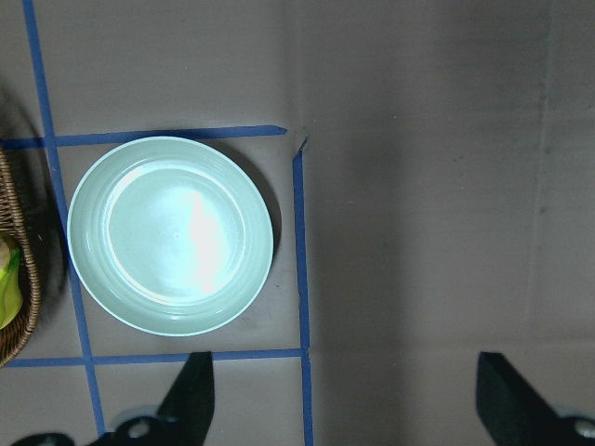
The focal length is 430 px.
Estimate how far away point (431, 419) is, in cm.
50.1
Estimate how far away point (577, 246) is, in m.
0.448
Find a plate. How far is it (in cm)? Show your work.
Position in the image: (170, 231)
Endpoints: (96, 163), (243, 310)
Span in the image = sqrt((243 - 96)**2 + (310 - 163)**2) = 208 px
True span ~ 19.8 cm
Depth = focal length * true span / span in the image = 430 * 19.8 / 208 = 40.9 cm
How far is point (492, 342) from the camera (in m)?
0.475
